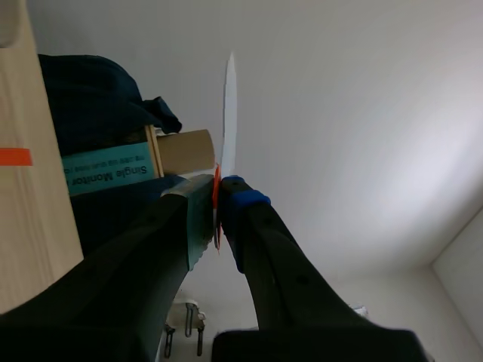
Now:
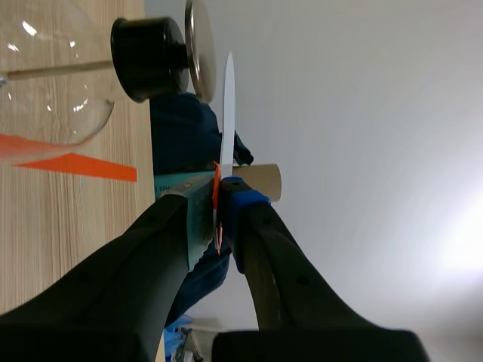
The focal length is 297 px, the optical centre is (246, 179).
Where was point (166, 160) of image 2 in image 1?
[76, 136]
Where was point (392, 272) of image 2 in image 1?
[343, 223]
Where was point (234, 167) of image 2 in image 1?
[161, 137]
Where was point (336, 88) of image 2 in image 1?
[271, 43]
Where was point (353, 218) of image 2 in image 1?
[302, 176]
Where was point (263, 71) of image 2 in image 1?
[189, 28]
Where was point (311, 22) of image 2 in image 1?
out of view
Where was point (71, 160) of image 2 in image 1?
out of view
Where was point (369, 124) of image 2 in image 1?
[307, 80]
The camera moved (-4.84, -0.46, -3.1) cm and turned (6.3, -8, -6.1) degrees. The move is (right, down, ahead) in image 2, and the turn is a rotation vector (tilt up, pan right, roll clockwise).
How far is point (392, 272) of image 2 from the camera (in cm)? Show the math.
Same point in image 1: (343, 223)
Lens distortion: small
With the camera's turn undone = (343, 223) rotated by (-6.3, 8, 6.1) degrees = (387, 274)
Disparity in x = 387 - 392 = -5 px, too small to triangulate
Estimated depth ≈ 152.7 cm
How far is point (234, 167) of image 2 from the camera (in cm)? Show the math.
Same point in image 1: (161, 137)
Lens distortion: small
With the camera's turn undone = (161, 137) rotated by (-6.3, 8, 6.1) degrees = (208, 164)
Disparity in x = 208 - 234 = -26 px
Pixels from centre = 208 - 246 = -38 px
Depth = (focal length · move right - pixels from centre · move ahead) / disparity = (297 · (-4.84) - (-38) · (-3.1)) / (-26) = (-1437.48 - 117.8) / (-26) = -1555.28 / (-26) = 59.8 cm
